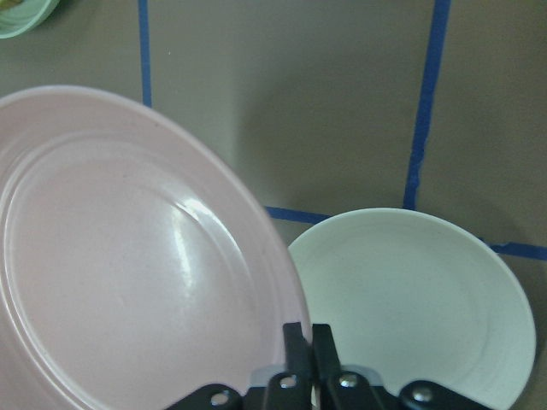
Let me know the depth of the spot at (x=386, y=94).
28.9 cm
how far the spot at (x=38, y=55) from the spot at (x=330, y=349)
42.1 cm
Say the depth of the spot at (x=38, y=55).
39.9 cm
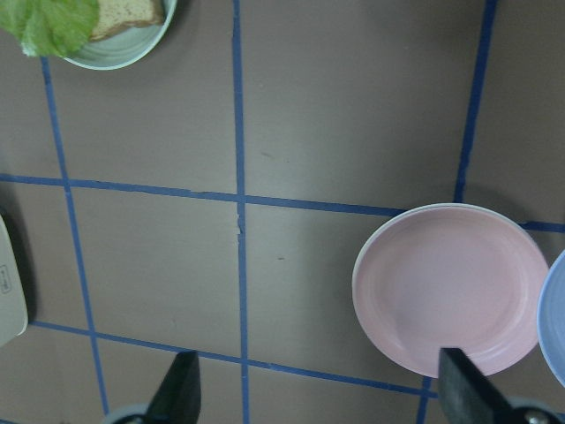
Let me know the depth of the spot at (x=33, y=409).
71.8 cm
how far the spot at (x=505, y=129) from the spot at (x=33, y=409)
84.8 cm
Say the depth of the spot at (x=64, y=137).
51.7 cm
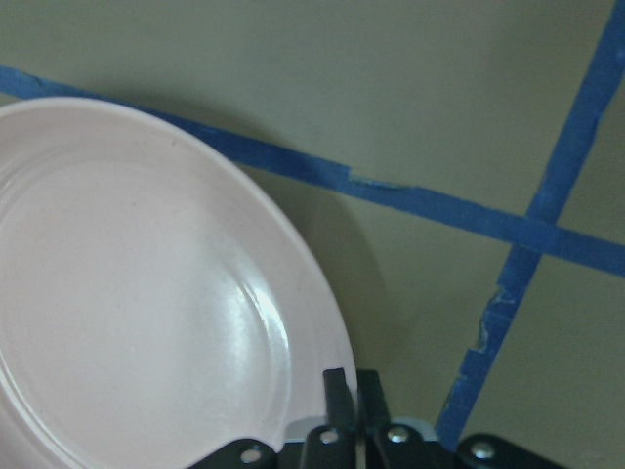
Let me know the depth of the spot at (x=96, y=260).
17.5 cm
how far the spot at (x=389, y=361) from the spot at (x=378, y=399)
3.8 cm
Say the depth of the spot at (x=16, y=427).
19.8 cm
